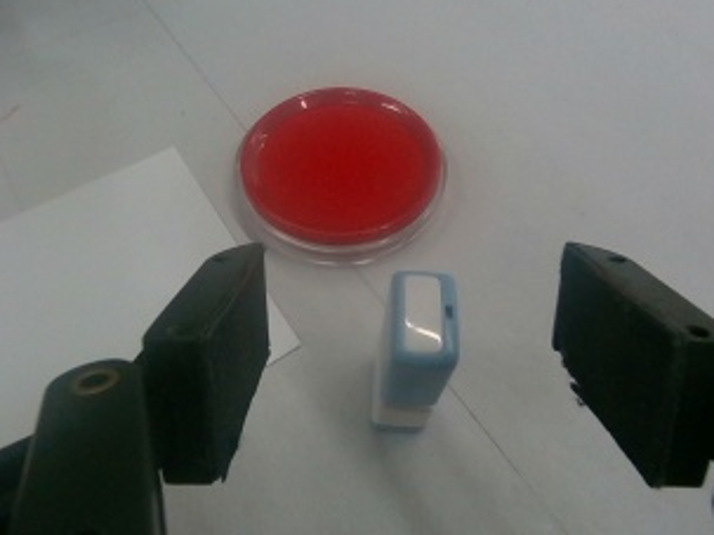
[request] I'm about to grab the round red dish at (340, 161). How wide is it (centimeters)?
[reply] about 7.5 centimeters
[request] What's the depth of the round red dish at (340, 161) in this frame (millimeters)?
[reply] about 196 millimeters
